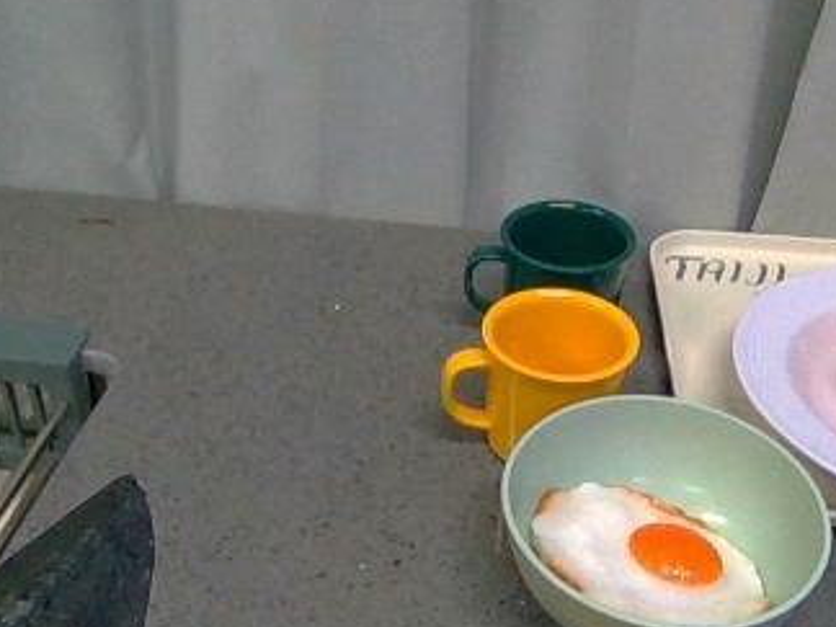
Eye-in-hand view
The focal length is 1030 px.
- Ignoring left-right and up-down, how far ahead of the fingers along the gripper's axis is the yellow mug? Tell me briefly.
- 37.6 cm forward.
